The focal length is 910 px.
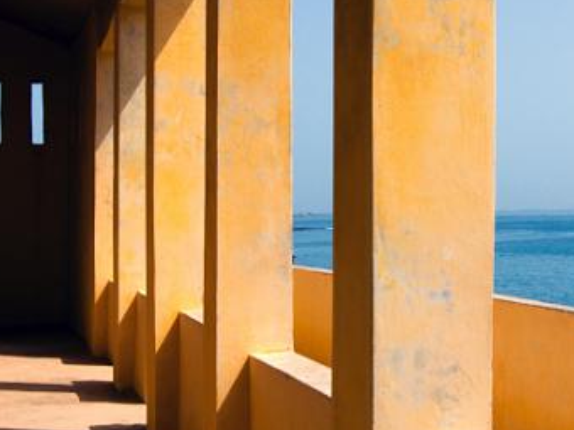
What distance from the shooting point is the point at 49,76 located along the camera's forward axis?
12.8 m

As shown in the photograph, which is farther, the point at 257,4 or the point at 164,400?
the point at 164,400

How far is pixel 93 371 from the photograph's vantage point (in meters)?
9.11

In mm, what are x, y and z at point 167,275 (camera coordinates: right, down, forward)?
(-802, 411, 6096)

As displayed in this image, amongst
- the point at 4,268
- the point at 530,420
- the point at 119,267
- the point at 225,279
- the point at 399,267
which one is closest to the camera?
the point at 399,267

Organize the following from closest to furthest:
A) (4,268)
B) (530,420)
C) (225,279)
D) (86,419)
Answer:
1. (225,279)
2. (530,420)
3. (86,419)
4. (4,268)

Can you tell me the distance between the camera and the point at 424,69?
8.23ft

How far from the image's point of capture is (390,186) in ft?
8.11

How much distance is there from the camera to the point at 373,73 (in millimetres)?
2457

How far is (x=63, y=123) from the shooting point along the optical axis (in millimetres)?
12792

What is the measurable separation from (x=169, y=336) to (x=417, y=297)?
3.87 metres

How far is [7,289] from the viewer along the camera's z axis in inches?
495

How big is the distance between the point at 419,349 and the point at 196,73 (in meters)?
4.12

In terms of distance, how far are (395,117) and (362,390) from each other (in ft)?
2.48

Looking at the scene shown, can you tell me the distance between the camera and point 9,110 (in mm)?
12575

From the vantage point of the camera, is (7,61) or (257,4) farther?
(7,61)

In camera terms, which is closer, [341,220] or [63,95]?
[341,220]

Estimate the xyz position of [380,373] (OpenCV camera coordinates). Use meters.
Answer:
(0.25, 0.43, 2.43)

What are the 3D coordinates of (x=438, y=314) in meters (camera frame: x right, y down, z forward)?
(0.41, 0.27, 2.50)

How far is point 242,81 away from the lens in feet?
14.3

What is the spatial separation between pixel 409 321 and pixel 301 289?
671 centimetres

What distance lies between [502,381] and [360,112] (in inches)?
146

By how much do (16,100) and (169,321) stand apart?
7.50m
